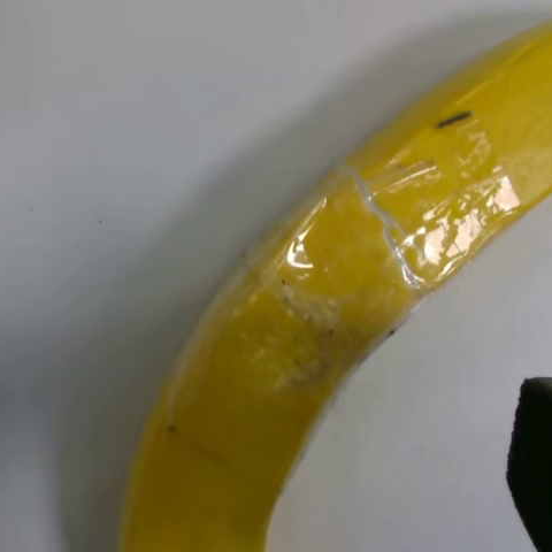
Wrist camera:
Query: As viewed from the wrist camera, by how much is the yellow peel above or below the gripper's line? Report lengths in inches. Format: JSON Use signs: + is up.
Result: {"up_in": 1.2}
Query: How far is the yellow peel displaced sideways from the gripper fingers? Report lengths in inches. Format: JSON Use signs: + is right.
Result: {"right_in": 1.3}
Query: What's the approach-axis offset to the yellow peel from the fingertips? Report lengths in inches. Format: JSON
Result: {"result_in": 1.0}
